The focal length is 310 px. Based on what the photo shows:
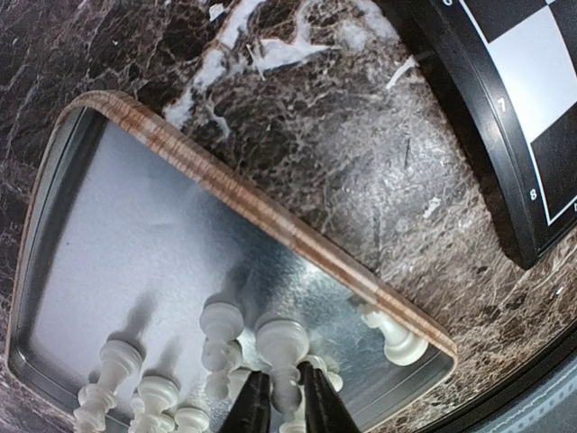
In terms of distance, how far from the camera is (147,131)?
7.1 centimetres

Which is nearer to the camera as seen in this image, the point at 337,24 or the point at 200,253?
the point at 337,24

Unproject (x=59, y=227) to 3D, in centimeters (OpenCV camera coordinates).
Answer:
(-8.0, 0.4, 9.2)

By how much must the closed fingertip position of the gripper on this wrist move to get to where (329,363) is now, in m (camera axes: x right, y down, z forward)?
(0.018, 0.006, 0.024)

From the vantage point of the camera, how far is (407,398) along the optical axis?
0.115 meters

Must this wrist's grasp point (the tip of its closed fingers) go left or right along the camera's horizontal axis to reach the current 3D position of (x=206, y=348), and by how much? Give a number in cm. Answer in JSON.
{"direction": "left", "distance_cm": 2.9}

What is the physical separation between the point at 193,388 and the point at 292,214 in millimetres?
93

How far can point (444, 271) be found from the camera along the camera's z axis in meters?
0.103

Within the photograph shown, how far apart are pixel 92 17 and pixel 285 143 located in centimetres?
7.3

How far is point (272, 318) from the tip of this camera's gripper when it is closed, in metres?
0.023

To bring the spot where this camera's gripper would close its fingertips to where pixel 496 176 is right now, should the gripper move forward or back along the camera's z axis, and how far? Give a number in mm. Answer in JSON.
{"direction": "back", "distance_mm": 18}

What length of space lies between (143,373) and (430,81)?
0.524ft

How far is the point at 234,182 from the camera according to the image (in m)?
0.077

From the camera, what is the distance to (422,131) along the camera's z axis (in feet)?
0.276

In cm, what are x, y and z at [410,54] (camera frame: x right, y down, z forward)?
(3.8, -4.7, 7.6)

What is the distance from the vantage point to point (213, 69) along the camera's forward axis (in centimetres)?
7.7

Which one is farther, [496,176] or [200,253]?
[200,253]

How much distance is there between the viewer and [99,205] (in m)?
0.089

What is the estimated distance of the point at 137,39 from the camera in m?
0.073

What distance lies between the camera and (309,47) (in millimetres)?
76

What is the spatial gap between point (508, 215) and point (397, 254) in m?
0.041

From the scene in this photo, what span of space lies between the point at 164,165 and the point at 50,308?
0.092 metres

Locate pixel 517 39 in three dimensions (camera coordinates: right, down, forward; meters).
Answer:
(0.065, -0.049, 0.057)

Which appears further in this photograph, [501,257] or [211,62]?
[501,257]

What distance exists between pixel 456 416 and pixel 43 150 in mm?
254
